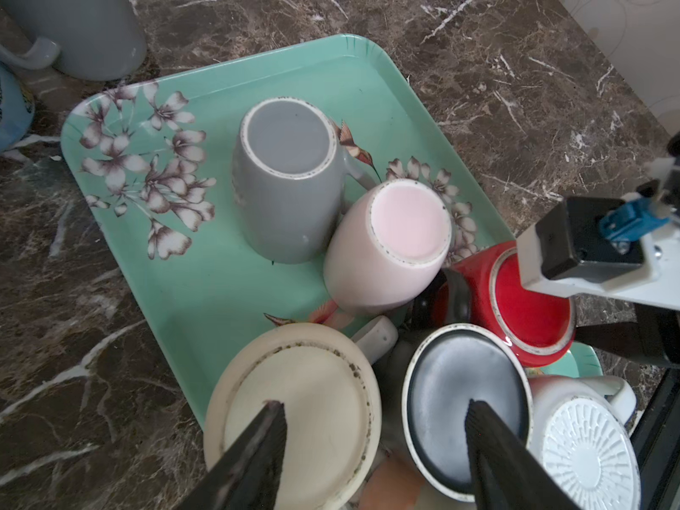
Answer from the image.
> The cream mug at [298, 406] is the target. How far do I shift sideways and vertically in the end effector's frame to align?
left: 3.5 cm, then down: 2.5 cm
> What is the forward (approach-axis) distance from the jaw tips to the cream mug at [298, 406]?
2.2 cm
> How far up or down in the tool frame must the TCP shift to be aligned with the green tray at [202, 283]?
down: 2.9 cm
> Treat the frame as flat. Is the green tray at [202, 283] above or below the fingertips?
above
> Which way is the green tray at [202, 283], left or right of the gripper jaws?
left
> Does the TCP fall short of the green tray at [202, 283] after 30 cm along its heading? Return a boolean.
false
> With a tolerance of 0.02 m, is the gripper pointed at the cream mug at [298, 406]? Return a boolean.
false
